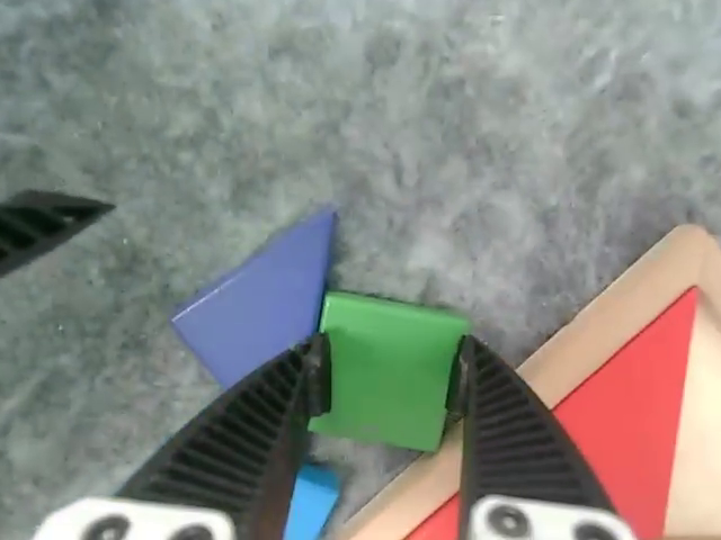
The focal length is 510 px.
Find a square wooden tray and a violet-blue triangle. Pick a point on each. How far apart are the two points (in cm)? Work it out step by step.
Square wooden tray: pixel (631, 305), depth ≈ 12.4 cm
Violet-blue triangle: pixel (265, 305), depth ≈ 12.2 cm
Difference in the image plane ≈ 8.8 cm
Depth difference = 12.4 − 12.2 = 0.2 cm
Distance = √(difference in the image plane² + depth difference²) = √(8.8² + 0.2²) = 8.8 cm
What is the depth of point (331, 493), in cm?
13.0
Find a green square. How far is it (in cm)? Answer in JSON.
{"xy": [389, 384], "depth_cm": 12.5}
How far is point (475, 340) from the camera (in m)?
0.119
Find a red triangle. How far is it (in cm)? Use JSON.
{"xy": [614, 417], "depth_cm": 12.9}
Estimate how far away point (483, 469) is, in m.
0.084
